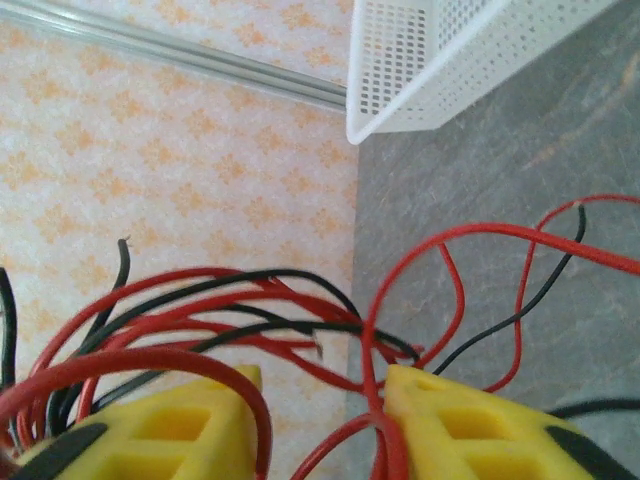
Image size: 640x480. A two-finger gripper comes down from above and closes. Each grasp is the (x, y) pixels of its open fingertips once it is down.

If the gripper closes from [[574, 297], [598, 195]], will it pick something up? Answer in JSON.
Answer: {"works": true}

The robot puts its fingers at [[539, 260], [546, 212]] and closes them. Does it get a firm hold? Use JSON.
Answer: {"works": true}

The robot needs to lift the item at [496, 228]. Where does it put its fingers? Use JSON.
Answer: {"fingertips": [[513, 258], [520, 209]]}

